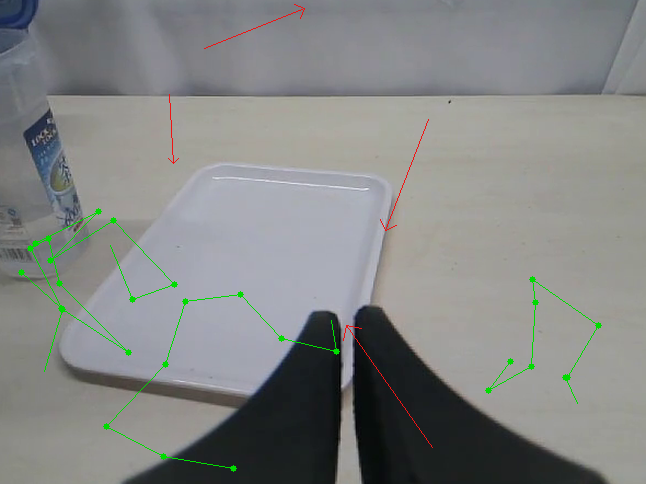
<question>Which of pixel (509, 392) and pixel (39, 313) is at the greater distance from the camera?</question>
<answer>pixel (39, 313)</answer>
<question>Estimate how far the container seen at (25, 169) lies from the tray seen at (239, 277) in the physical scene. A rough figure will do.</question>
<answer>0.17m</answer>
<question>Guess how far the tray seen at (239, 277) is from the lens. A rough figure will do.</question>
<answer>0.42m</answer>
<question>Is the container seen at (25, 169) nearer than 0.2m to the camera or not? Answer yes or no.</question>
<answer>no</answer>
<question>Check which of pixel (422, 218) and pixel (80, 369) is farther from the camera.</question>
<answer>pixel (422, 218)</answer>
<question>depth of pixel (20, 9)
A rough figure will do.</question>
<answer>0.37m</answer>
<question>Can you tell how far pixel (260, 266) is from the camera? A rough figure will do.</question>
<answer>0.43m</answer>
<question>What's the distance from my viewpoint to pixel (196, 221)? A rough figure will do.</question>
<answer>0.48m</answer>
